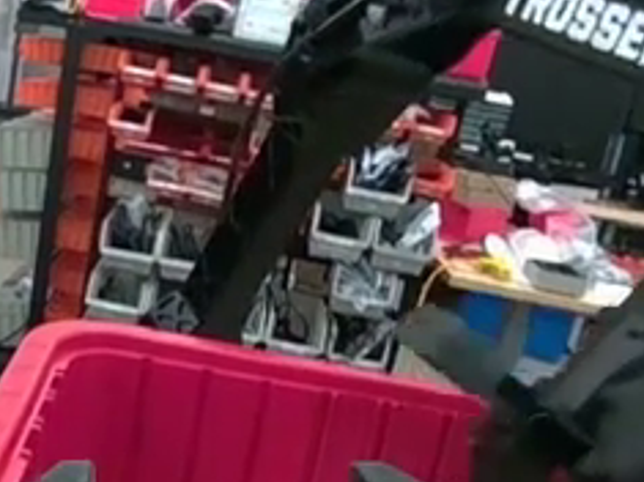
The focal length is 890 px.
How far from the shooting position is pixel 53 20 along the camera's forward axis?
101.66 inches

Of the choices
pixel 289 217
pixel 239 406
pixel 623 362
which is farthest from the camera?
pixel 289 217

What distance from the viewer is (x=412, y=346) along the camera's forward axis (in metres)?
0.382

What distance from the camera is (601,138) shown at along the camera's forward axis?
477.8 centimetres

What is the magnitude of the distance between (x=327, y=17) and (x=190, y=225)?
1.823m

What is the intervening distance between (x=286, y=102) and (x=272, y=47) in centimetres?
175.1

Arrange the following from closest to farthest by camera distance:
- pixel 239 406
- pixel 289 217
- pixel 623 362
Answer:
pixel 623 362, pixel 239 406, pixel 289 217

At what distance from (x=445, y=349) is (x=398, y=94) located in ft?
0.684

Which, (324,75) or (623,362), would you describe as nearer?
(623,362)

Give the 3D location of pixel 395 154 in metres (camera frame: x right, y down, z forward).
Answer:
(0.162, -0.202, 2.266)

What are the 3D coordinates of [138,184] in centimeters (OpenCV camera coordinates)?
(-49.8, -15.3, 239.0)

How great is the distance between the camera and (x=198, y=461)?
1.625ft

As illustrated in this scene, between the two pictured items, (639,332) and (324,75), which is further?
(324,75)

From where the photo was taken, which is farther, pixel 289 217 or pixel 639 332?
pixel 289 217

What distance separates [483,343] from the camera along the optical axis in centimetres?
38.3

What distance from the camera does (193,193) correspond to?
2303 millimetres

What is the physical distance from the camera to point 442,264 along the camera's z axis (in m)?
2.366

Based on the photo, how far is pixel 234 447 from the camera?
49.7 centimetres

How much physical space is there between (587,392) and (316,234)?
188.6 centimetres

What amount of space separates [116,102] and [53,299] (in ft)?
2.089

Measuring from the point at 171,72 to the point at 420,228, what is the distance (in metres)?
0.760

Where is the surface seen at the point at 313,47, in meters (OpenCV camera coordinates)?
(-0.008, -0.110, 0.537)

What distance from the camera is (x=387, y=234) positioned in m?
2.305
